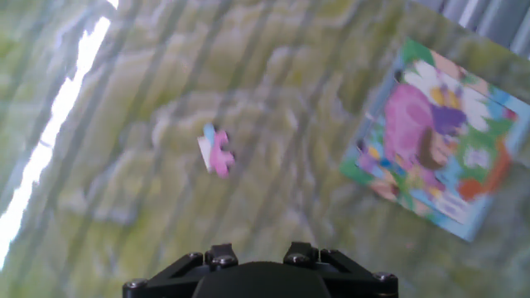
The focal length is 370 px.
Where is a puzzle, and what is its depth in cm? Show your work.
Location: (219, 160)
Edge pixels: (208, 124), (224, 177)
Apparent size = √((224 - 208)² + (177 - 124)²) = 55 px
Real size ≈ 5.6 cm
Distance from the camera = focal length × real size / apparent size = 370 × 5.6 / 55 = 37.7 cm
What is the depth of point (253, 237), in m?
0.384
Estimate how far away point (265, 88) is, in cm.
37.8
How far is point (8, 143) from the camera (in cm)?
38.0
